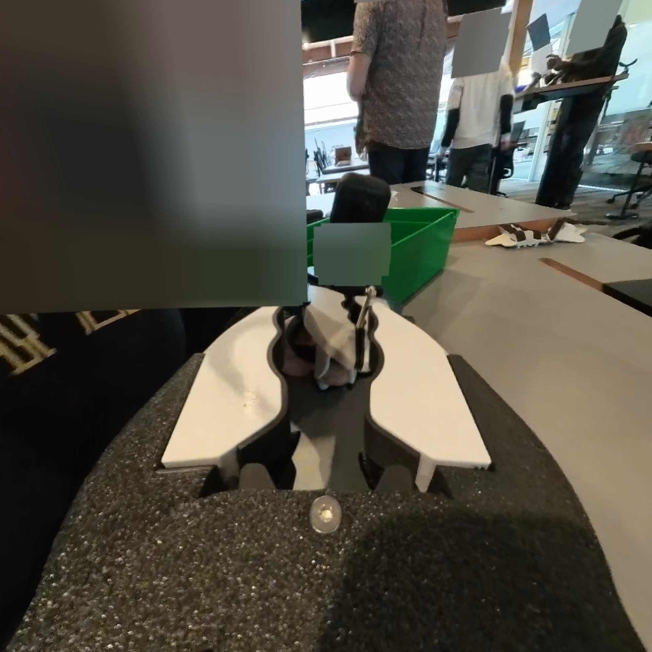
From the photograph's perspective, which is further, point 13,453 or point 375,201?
point 375,201

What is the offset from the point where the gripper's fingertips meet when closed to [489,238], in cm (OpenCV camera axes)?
(37.7, -19.1, 48.6)

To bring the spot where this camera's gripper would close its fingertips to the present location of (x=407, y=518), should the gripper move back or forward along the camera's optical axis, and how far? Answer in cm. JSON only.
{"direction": "back", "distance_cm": 9.5}

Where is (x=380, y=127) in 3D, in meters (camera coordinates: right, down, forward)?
(0.312, -1.126, 1.554)

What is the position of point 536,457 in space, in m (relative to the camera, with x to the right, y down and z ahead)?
(0.047, 0.030, 0.061)

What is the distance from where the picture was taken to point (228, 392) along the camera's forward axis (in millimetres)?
77

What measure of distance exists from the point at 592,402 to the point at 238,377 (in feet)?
0.957

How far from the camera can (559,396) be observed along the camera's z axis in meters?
0.237

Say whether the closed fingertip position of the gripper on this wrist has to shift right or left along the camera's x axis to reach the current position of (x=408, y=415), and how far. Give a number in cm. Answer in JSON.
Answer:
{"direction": "right", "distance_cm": 2.1}

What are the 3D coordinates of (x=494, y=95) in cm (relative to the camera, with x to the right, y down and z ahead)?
(145.9, -198.6, 236.2)

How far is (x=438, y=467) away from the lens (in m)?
0.060

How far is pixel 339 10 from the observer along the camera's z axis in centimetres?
375.7

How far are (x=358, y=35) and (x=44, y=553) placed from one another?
1.966 meters

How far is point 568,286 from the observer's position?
0.396 metres

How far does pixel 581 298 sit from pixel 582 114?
3.387 m

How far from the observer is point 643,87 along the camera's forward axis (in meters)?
3.459

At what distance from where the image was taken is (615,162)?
3870 millimetres

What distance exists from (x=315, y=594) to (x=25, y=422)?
0.594ft

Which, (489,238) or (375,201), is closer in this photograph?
(375,201)

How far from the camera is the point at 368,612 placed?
38 mm

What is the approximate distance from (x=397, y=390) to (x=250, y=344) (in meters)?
0.052

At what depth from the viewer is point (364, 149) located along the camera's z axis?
5.602 ft

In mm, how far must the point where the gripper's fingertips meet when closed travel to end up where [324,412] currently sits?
144

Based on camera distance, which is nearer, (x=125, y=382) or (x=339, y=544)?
(x=339, y=544)

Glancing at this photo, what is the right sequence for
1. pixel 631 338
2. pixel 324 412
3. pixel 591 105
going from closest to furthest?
pixel 324 412
pixel 631 338
pixel 591 105

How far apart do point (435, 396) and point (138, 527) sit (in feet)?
0.236

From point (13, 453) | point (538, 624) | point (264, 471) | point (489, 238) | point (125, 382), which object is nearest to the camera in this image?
point (538, 624)
